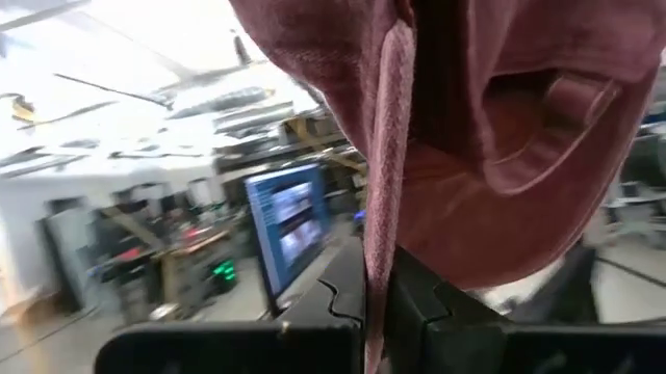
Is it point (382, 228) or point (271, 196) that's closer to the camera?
point (382, 228)
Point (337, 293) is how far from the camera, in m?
0.07 m
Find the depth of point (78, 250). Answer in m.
4.49 m
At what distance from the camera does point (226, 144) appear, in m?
5.18 m
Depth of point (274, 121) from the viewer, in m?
5.27 m
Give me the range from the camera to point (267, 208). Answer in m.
1.18 m
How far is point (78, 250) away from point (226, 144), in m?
2.44 m
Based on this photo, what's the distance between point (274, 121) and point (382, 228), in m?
5.39 m
